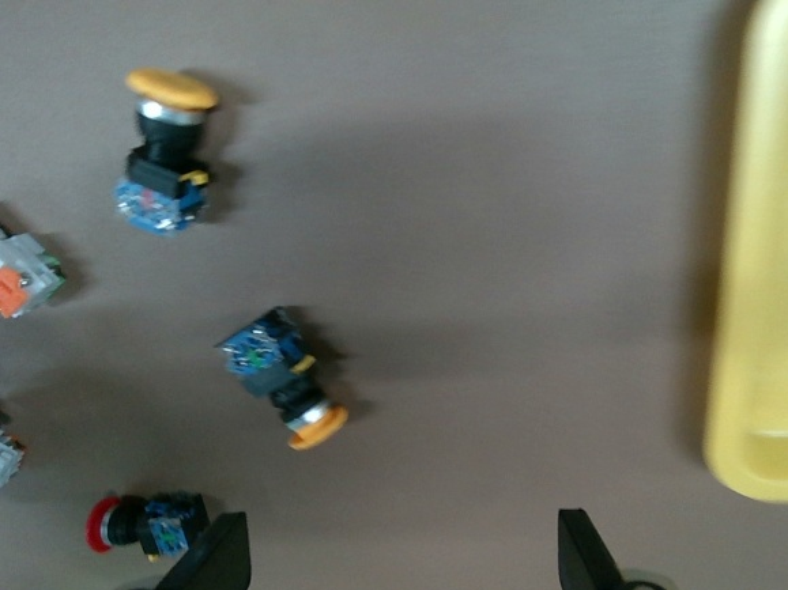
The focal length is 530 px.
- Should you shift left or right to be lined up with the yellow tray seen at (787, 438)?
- right
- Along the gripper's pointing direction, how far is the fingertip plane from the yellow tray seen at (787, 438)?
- Still 5.1 in.
